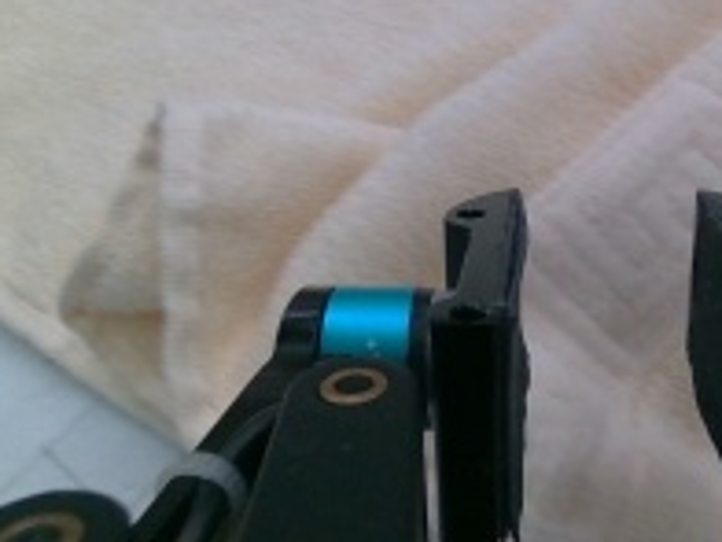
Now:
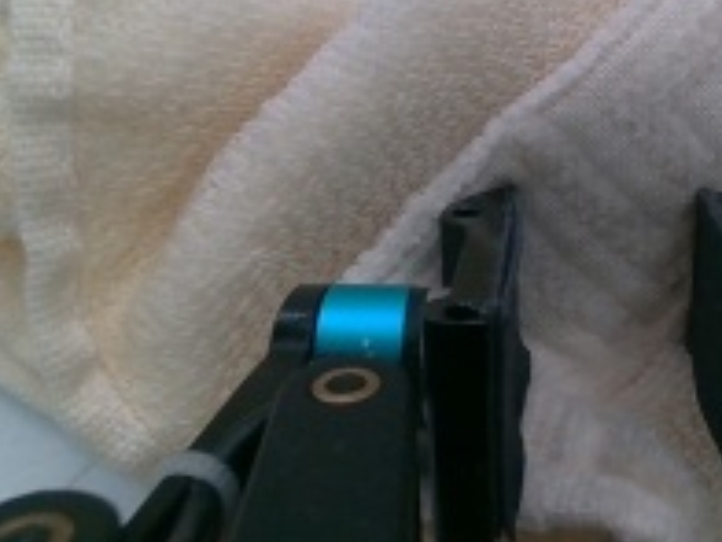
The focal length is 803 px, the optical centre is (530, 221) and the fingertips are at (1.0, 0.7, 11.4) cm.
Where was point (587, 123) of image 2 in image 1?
[567, 218]
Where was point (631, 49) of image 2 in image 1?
[594, 170]
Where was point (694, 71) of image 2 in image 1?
[640, 185]
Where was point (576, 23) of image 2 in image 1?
[553, 152]
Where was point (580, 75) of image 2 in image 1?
[560, 186]
